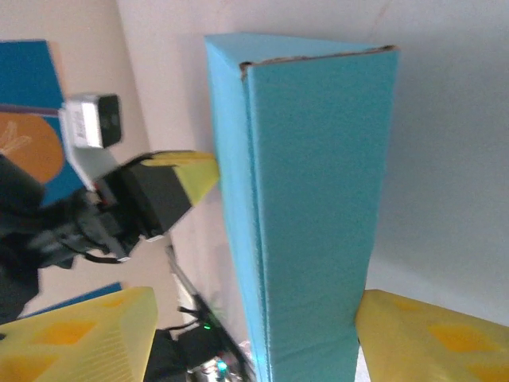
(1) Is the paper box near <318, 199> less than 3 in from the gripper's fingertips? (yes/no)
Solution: yes
